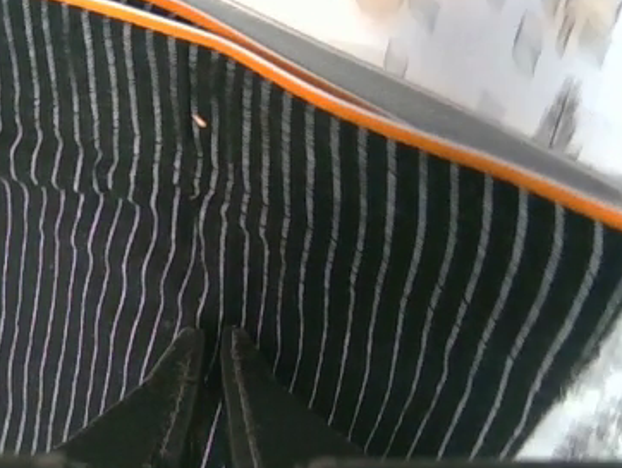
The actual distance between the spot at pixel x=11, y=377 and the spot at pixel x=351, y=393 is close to 9.5 cm.
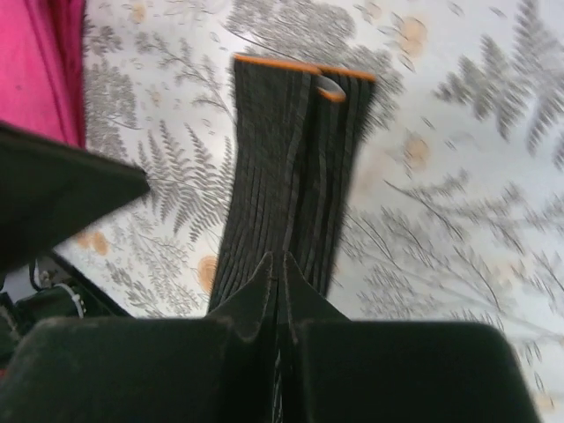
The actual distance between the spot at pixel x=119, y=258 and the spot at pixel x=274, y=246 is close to 21.6 cm.
